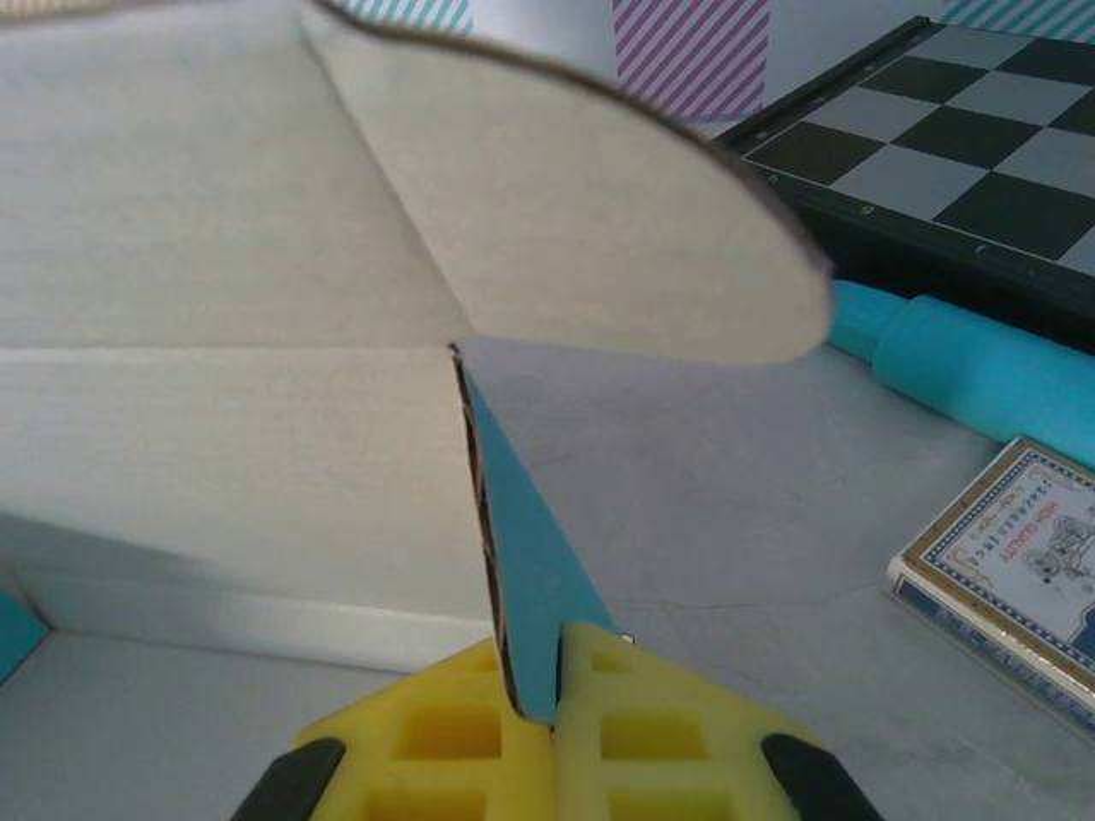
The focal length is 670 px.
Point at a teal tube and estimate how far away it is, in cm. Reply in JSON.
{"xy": [1001, 380], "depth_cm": 19.6}
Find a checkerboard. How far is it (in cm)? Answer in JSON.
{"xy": [945, 144], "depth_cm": 25.9}
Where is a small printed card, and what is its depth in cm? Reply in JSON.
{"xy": [1001, 572], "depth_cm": 16.6}
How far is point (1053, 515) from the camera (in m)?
0.174
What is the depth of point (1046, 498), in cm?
17.7
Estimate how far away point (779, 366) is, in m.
0.250
